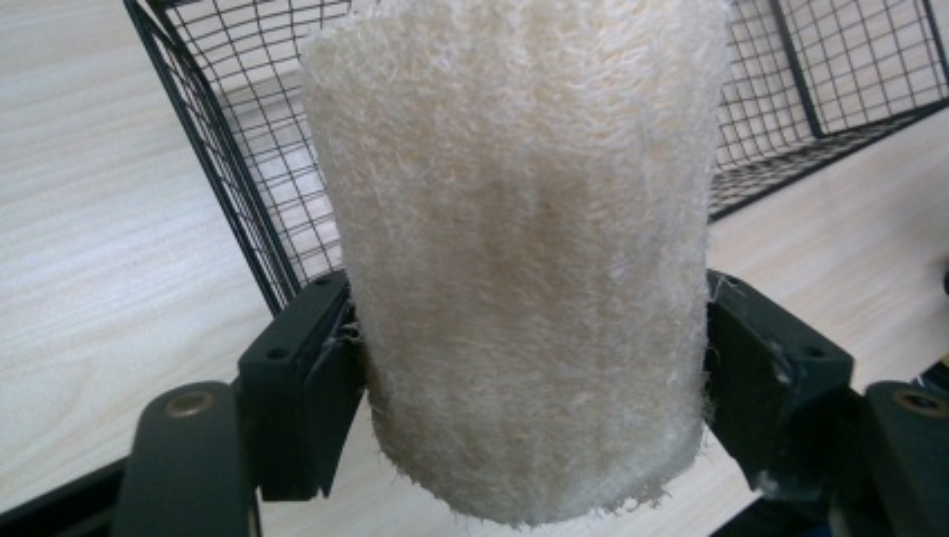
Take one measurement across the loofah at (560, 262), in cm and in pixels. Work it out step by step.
Actual size ≈ 4.4 cm
Endpoints: (345, 262), (703, 262)
Size in pixels = 703 − 345 = 358 px
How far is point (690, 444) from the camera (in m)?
0.07
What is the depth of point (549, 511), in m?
0.06
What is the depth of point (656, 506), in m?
0.30
